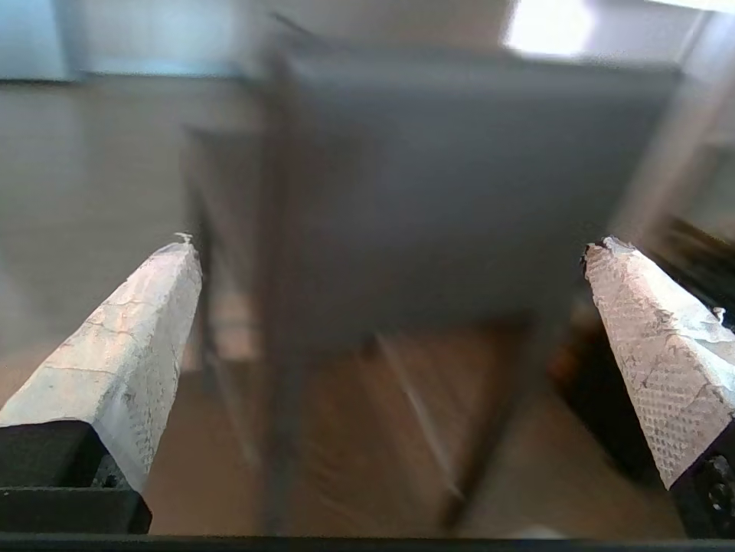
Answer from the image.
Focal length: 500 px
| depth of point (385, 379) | 117.7 cm |
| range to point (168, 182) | 167.8 cm |
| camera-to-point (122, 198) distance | 155.4 cm |
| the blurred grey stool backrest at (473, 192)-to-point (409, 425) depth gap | 67.8 cm |
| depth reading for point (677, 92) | 43.2 cm |
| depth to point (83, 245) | 135.6 cm |
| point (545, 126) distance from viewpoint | 39.3 cm |
